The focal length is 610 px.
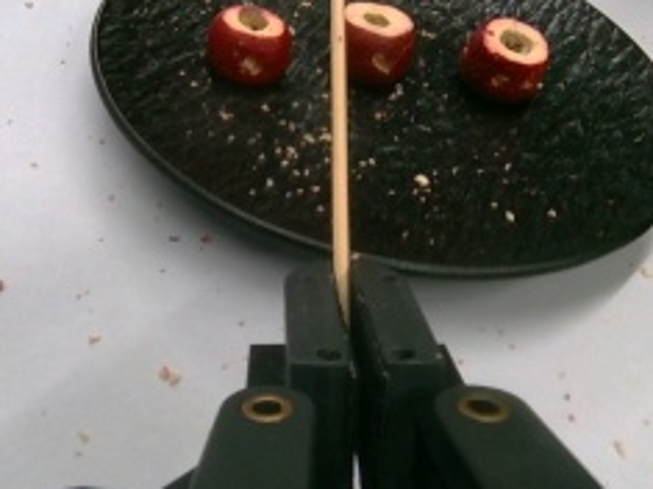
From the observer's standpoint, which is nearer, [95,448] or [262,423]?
[262,423]

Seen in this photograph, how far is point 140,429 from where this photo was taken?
137 mm

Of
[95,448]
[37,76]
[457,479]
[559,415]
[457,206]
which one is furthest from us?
[37,76]

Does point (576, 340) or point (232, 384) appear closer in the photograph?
point (232, 384)

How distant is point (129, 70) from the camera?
7.57 inches

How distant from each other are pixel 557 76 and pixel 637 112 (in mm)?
34

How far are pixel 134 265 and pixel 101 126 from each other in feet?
0.205

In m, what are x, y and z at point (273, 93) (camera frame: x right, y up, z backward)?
(-0.019, 0.053, -0.215)

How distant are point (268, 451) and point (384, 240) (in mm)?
108

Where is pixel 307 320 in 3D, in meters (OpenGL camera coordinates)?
(-0.003, -0.011, -0.088)

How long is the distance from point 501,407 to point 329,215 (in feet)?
0.340

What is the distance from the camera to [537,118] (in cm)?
23.2

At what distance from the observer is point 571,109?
235 millimetres

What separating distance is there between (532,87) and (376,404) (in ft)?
0.599

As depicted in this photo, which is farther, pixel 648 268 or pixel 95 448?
pixel 648 268

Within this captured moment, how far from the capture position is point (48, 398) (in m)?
0.138

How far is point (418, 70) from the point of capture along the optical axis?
24.3 cm

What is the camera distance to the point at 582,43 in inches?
10.20

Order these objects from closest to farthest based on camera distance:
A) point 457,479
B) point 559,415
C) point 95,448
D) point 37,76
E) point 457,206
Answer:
point 457,479 → point 95,448 → point 559,415 → point 457,206 → point 37,76

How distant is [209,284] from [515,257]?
8.4 centimetres

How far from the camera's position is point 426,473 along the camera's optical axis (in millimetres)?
74

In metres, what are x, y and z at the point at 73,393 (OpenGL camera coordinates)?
(-0.061, -0.036, -0.140)

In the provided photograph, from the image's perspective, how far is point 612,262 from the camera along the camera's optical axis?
8.01 inches
